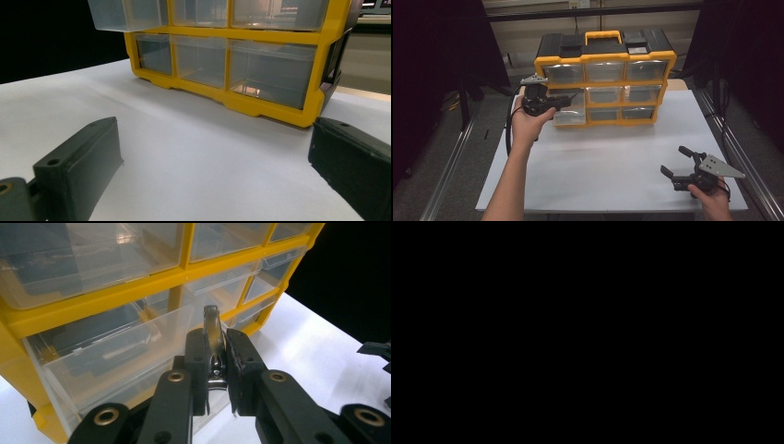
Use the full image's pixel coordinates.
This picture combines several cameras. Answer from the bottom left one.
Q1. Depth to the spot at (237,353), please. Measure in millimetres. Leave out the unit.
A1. 84

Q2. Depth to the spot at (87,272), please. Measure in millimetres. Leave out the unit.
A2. 119

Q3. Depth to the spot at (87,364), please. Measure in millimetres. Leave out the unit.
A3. 136

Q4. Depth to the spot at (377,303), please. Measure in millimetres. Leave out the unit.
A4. 777

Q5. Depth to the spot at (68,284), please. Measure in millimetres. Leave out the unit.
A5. 115

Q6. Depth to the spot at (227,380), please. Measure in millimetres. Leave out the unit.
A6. 87

